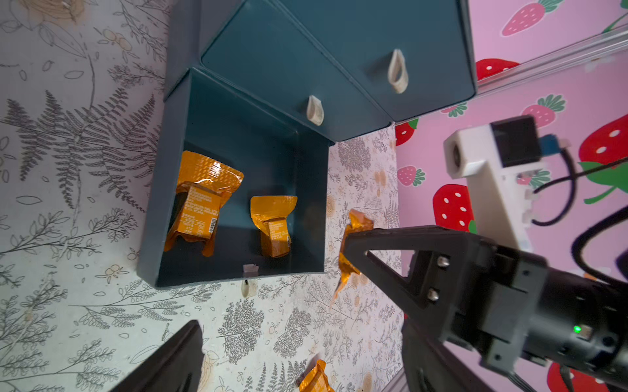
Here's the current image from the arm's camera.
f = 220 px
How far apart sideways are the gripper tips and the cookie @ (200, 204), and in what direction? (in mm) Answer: left: 97 mm
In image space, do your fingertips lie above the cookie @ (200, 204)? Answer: no
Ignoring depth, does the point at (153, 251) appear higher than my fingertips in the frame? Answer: yes
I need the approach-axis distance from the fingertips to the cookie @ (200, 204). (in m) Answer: 0.119 m
